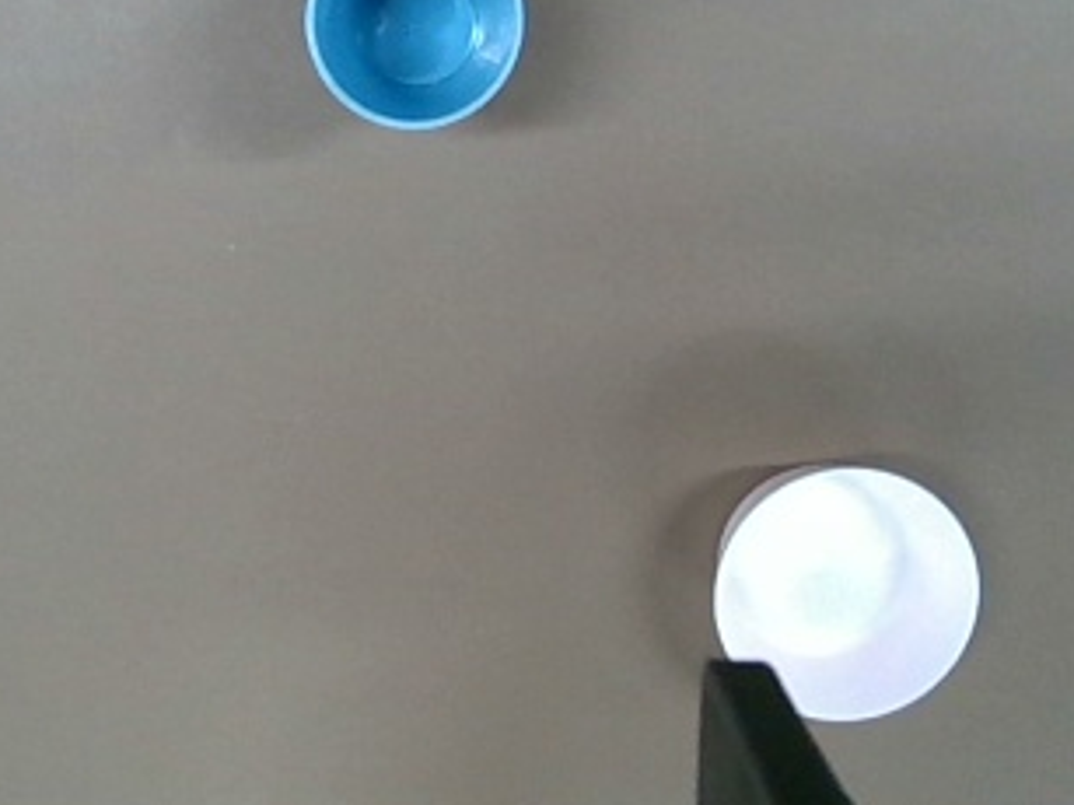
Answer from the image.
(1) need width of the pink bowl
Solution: The pink bowl is approximately 11.8 cm in width.
